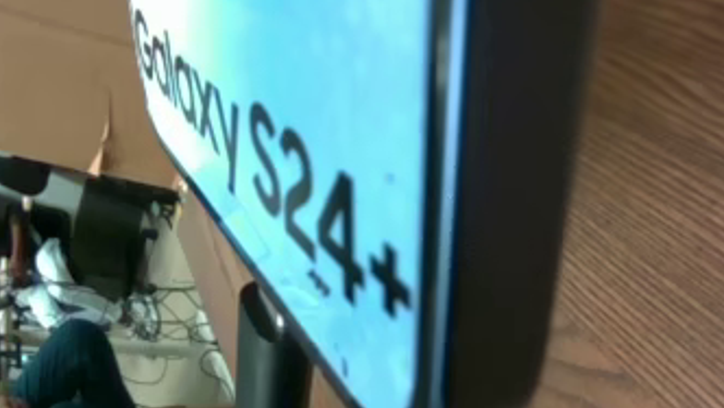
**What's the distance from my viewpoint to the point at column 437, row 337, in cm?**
Looks like 3.7 centimeters.

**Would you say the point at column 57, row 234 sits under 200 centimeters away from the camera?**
No

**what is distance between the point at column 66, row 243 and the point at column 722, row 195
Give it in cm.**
347.7 centimeters or so.

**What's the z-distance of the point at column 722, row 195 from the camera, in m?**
Approximately 0.277 meters.

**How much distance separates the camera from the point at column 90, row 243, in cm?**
I'd say 334.1 centimeters.

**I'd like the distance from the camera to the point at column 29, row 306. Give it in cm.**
The depth is 306.1 centimeters.

